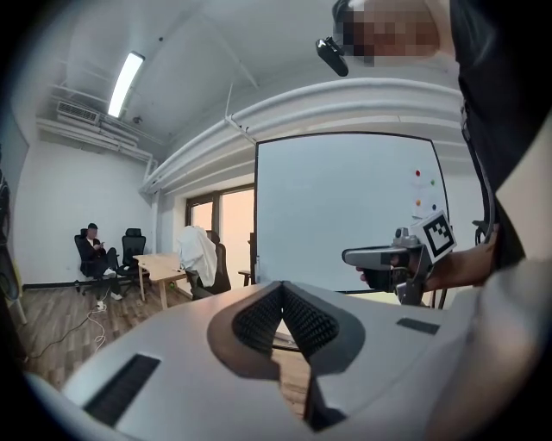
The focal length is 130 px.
Prompt: Identify whichever of the spot at pixel <240, 201> and the spot at pixel <358, 259> lies farther from the camera.
Response: The spot at pixel <240, 201>.

Prompt: Could you check which is nearer to the camera, the spot at pixel <316, 140> or the spot at pixel <185, 177>?
Response: The spot at pixel <316, 140>.

Prompt: The spot at pixel <208, 227> farther than the spot at pixel <195, 145> by in mm? A rough figure will do.
Response: 966 mm.

Prompt: Let me know the depth of the spot at pixel <300, 239>. Answer in mm. A rough figure will do.
Response: 650 mm.

